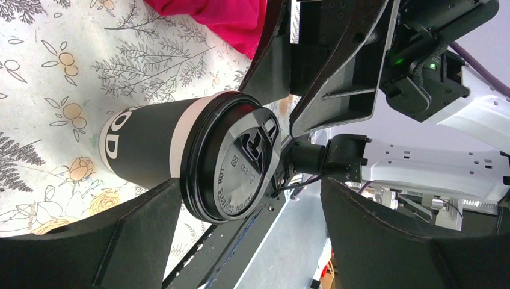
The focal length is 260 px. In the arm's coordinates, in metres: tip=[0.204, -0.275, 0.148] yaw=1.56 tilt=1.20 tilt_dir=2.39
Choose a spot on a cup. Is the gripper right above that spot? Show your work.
Cup: at (144, 151)
Where the gripper would land: (231, 176)
Gap right in the image ~ -0.017 m
Gap up in the image ~ 0.014 m
Image right, in the arm's axes = (cos(yaw), sin(yaw)) = (cos(1.56), sin(1.56)) = (0.011, 1.000)
Image up, in the arm's axes = (-sin(yaw), cos(yaw)) = (-1.000, 0.011)
Move = gap right * image right + gap up * image up = -0.017 * (0.011, 1.000) + 0.014 * (-1.000, 0.011) = (-0.014, -0.017) m
New position = tip + move = (0.204, -0.275) + (-0.014, -0.017) = (0.190, -0.292) m
Distance to move = sqrt((-0.014)**2 + (-0.017)**2) = 0.022 m
Lined up (within 0.02 m)? 0.022 >= 0.02, so no
